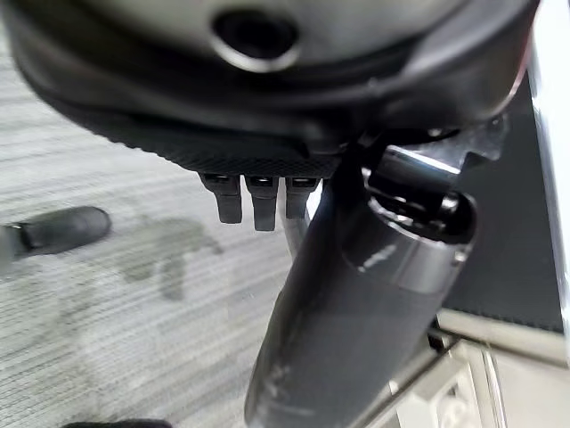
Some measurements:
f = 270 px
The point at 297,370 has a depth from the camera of 0.071 m.
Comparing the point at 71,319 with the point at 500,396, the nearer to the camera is the point at 71,319.
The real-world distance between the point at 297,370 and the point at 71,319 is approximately 0.621 m.
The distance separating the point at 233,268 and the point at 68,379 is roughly 0.361 m.
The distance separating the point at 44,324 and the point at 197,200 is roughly 0.352 m.
